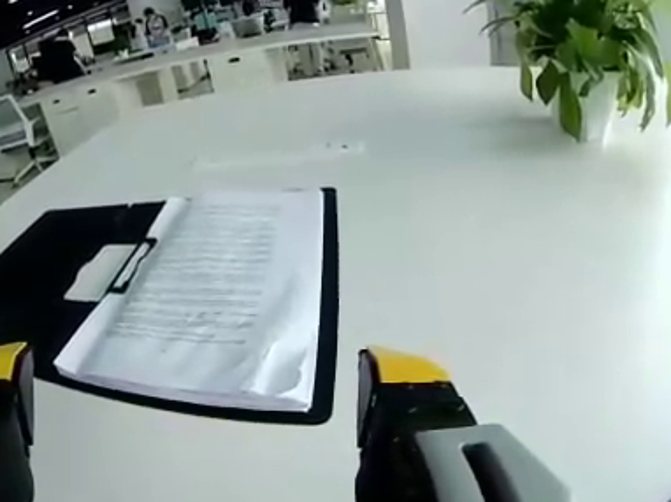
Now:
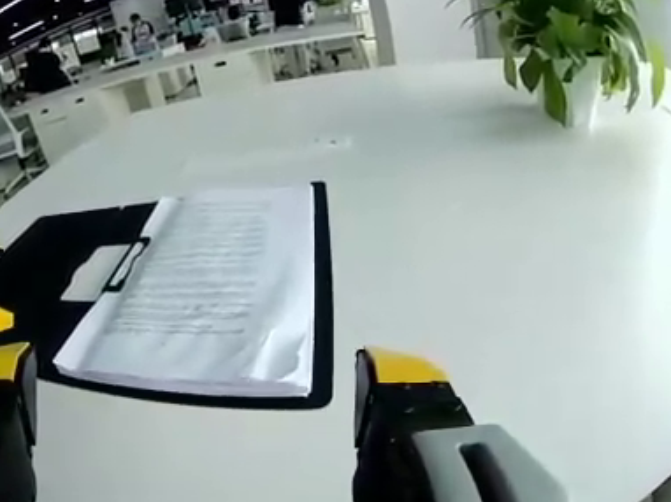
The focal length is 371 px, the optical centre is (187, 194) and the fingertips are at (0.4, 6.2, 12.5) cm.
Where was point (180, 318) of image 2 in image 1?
[182, 325]
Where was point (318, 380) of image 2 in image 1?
[319, 395]
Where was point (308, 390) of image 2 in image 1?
[308, 406]
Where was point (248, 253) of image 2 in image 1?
[255, 260]
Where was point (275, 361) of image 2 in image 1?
[276, 375]
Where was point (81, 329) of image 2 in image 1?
[83, 330]
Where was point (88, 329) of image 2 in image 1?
[90, 331]
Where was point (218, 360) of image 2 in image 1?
[220, 371]
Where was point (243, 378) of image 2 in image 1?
[244, 391]
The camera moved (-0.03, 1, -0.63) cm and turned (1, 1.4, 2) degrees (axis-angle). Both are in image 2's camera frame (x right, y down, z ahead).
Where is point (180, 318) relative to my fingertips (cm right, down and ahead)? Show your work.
In image 1: (182, 325)
Lens distortion: small
Corrected for the turn = (182, 325) rotated by (-1, -1.4, -2) degrees = (178, 333)
Parallax in y = 333 - 318 = 15 px
Pixels from centre = 333 - 194 = 139 px
Depth = (focal length · move down - pixels from centre · move ahead) / parallax = (371 · 1 - 139 · (-0.63)) / 15 = (371 - (-87.57)) / 15 = 458.57 / 15 = 30.6 cm
Right of the camera ≈ -0.6 cm
Down from the camera ≈ 10.7 cm
Offset = (right, down, depth) - fingertips = (-0.6, 10.7, 30.6) - (0.4, 6.2, 12.5) = (-1.0, 4.5, 18.1) cm
Is that point where the fingertips would close? no
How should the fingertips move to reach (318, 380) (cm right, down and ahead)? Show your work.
In image 1: (319, 395)
Lens distortion: too large to triangulate
Estimated depth ≈ 22.4 cm
Right of the camera ≈ 9.2 cm
Down from the camera ≈ 13.0 cm
Offset = (right, down, depth) - fingertips = (9.2, 13.0, 22.4) - (0.4, 6.2, 12.5) = (8.8, 6.8, 9.9) cm
Is that point where the fingertips would close? no
